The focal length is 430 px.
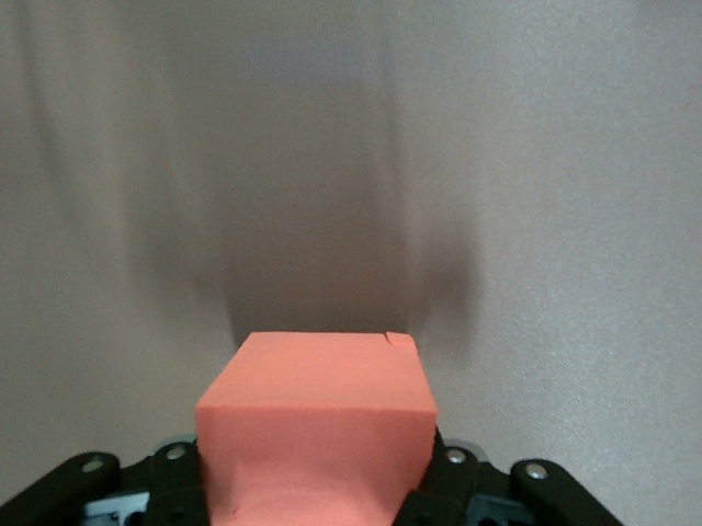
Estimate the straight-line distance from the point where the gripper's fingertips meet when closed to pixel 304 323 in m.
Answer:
0.044

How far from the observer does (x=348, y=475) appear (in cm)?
11.0

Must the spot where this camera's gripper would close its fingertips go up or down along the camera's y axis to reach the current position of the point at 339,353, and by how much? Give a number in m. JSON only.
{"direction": "up", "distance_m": 0.033}

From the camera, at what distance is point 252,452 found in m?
0.109

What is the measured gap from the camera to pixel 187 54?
0.171 m

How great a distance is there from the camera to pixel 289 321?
18.3cm

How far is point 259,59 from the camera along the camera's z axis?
0.165 metres

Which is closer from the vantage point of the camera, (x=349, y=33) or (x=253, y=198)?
(x=349, y=33)

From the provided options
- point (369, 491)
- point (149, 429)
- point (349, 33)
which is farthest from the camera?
point (149, 429)

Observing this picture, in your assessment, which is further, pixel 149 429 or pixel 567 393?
pixel 149 429

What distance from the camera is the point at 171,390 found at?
0.671 feet

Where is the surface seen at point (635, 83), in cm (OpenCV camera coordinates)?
(9.3, -6.1, 14.0)

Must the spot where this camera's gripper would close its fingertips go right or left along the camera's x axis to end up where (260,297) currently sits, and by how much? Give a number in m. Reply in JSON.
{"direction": "left", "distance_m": 0.030}

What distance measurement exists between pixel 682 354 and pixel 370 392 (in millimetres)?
120

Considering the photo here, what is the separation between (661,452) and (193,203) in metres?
0.211

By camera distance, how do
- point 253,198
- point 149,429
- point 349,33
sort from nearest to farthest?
point 349,33
point 253,198
point 149,429

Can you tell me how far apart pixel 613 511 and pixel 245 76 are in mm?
227

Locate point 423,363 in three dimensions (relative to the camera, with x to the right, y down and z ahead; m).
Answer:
(0.028, 0.039, 0.173)

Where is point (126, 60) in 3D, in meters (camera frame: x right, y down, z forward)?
(-0.096, -0.087, 0.177)

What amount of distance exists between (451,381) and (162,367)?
0.135m

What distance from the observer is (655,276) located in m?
0.149

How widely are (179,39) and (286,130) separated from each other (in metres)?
0.058

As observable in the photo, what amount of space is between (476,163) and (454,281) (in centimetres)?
4.5

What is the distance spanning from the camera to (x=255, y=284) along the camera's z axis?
184 mm

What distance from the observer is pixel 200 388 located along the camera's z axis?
20.1 cm

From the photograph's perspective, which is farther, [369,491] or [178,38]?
[178,38]

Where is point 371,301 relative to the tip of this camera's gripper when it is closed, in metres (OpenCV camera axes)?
(0.017, -0.048, 0.009)
